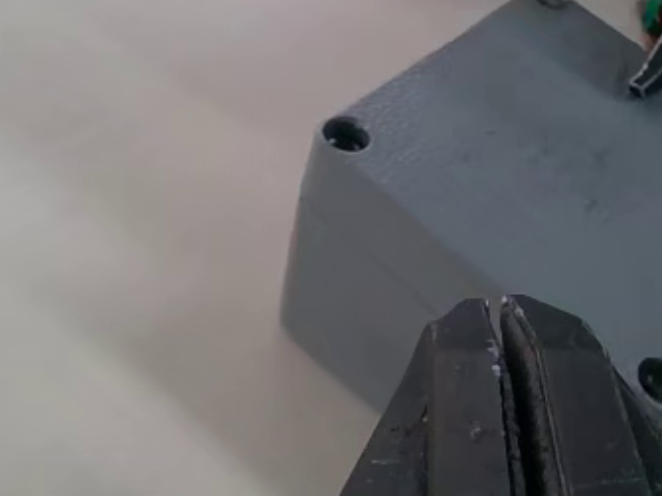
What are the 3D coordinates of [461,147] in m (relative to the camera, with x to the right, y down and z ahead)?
(0.021, -0.016, 0.125)

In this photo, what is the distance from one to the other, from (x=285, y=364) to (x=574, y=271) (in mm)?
63

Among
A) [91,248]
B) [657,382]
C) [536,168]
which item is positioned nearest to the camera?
[657,382]

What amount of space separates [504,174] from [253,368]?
6.2 centimetres

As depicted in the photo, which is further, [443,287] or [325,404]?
[325,404]

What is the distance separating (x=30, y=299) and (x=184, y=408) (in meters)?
0.036

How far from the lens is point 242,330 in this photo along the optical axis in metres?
0.156

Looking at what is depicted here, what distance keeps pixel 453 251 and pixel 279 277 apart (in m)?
0.060

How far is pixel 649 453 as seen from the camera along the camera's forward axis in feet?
0.209

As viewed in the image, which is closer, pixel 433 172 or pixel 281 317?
pixel 433 172

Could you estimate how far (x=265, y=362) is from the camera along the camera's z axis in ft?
0.503

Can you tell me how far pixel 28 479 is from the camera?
0.440ft

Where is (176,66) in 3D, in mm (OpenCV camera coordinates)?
(-37, -44, 197)

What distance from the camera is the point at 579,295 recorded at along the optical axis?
0.365 ft

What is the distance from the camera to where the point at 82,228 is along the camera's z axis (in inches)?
6.47

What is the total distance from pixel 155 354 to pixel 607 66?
0.101 meters

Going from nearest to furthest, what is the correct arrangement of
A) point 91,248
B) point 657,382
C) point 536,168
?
point 657,382
point 536,168
point 91,248

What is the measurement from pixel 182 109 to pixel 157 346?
63 mm

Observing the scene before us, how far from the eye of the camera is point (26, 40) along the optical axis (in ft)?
0.639

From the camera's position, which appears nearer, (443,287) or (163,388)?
(443,287)

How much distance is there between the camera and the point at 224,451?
142mm

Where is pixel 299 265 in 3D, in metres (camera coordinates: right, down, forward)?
(-0.005, 0.003, 0.140)

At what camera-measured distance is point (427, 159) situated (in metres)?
0.122
